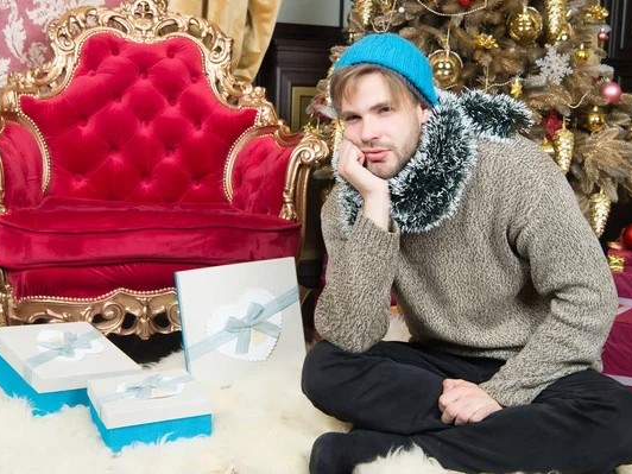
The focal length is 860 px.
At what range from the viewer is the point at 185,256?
97.8 inches

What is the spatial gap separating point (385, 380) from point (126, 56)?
189cm

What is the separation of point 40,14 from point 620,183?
232 centimetres

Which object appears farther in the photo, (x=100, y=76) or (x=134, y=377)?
(x=100, y=76)

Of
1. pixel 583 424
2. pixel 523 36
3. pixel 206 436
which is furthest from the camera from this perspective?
pixel 523 36

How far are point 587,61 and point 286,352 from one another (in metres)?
1.67

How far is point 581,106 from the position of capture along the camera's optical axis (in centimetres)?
315

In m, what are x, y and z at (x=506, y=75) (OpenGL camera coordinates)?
(0.67, 0.57, -3.01)

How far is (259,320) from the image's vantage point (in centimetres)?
241

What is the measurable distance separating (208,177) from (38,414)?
133cm

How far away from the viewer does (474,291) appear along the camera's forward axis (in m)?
1.77

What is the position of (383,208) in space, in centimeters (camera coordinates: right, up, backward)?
(14, 6, -174)

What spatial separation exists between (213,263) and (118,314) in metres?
0.33

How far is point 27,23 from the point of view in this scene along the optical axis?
11.1ft

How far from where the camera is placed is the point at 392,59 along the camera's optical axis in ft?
5.57

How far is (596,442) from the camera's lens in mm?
1576

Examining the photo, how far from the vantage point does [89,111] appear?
121 inches

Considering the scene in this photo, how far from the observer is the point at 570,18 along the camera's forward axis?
10.3 feet

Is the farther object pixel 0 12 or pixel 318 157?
pixel 0 12

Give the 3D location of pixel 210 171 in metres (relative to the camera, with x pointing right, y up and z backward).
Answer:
(-0.38, 0.24, -3.15)

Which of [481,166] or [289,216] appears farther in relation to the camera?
[289,216]

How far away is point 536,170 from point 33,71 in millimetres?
2052

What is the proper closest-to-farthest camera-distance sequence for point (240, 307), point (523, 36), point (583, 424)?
point (583, 424)
point (240, 307)
point (523, 36)
